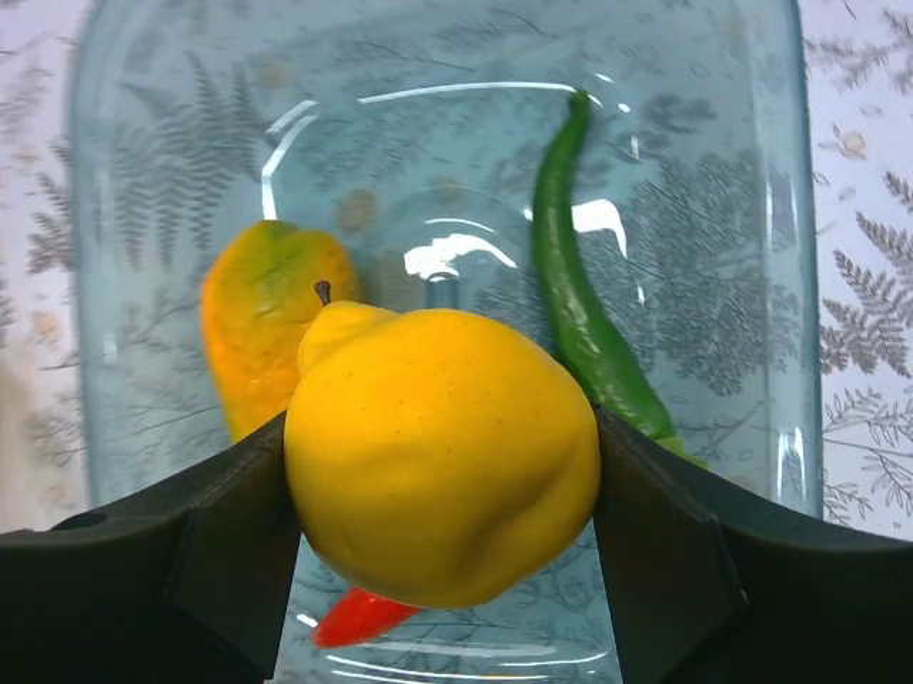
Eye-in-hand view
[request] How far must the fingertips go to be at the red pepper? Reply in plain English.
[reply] 0.15 metres from the fingertips.
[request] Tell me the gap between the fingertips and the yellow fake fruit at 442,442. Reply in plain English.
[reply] 0.04 metres.
